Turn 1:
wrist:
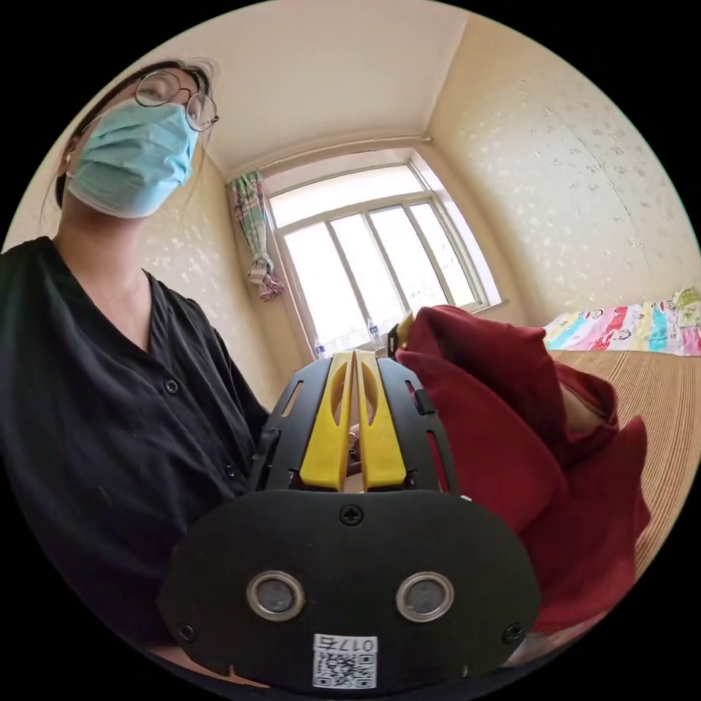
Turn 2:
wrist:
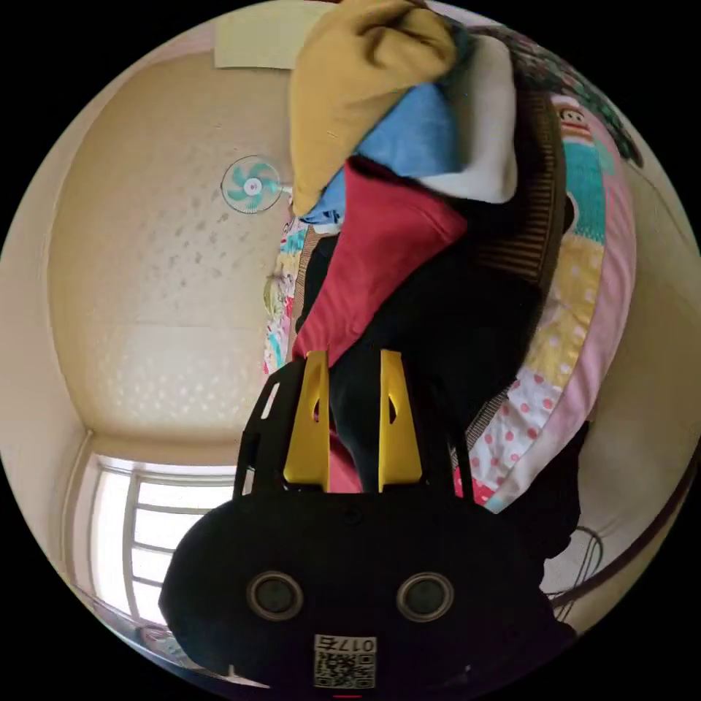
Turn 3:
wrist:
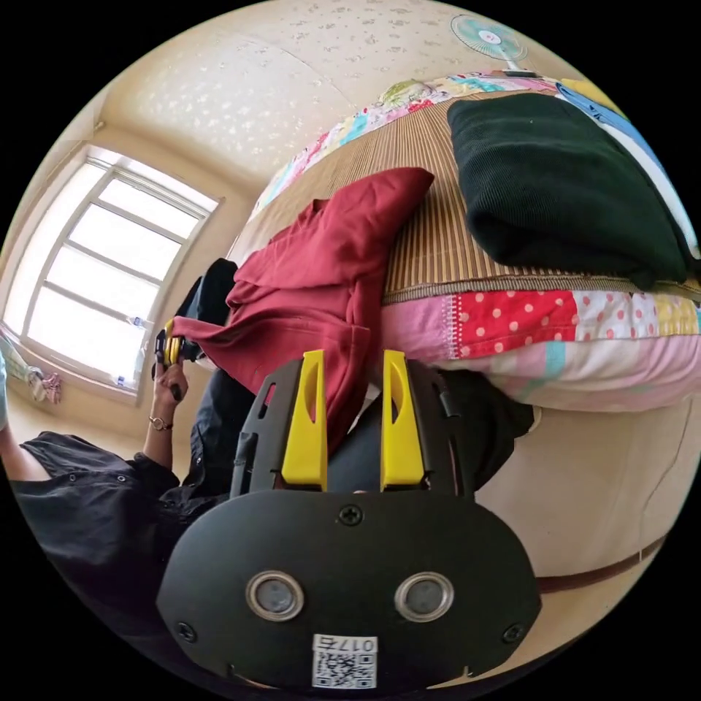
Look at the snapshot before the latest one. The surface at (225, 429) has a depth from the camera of 2.1 metres.
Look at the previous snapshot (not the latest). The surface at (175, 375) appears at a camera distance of 1.5 metres.
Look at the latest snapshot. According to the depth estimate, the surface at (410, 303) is 0.2 metres from the camera.
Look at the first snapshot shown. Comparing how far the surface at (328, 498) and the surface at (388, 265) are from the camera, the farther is the surface at (388, 265).
